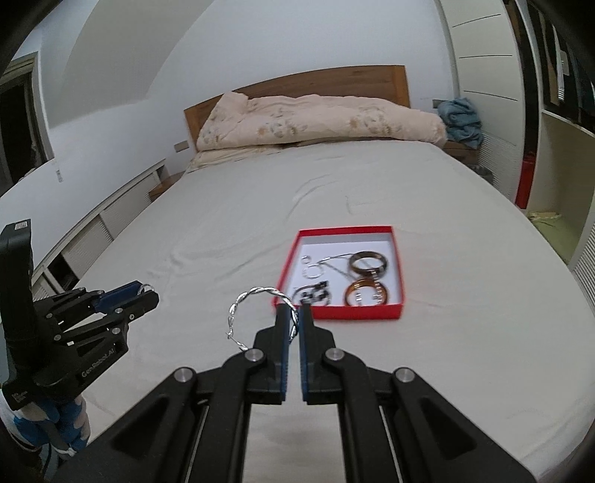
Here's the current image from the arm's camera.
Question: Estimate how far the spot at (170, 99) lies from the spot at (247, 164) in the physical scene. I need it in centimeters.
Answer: 124.6 cm.

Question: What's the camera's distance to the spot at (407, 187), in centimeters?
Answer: 65.2 cm.

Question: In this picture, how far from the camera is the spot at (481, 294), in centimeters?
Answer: 29.7 cm.

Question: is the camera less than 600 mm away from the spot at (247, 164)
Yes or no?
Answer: No.

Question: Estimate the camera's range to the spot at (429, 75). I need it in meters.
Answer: 1.138 m.

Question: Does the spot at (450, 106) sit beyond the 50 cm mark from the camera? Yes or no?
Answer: Yes.

